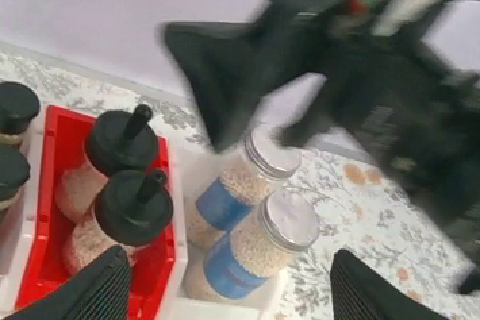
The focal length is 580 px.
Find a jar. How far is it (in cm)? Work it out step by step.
Location: (272, 235)
Edge pixels: (232, 229), (273, 276)
Size in the image = √((273 - 232)² + (276 - 229)²) = 62 px
True size ≈ 5.6 cm
Distance = focal length × true size / size in the image = 580 × 5.6 / 62 = 52.4 cm
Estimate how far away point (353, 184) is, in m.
0.852
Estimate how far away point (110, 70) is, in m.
0.726
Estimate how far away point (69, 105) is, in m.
0.649
